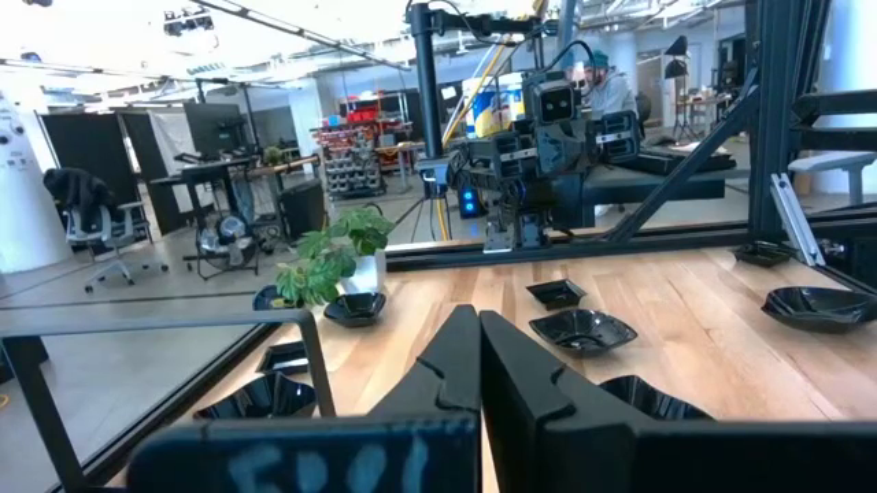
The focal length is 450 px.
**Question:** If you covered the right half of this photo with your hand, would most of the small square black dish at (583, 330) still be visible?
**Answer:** no

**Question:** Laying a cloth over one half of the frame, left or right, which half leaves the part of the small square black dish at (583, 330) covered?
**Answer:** right

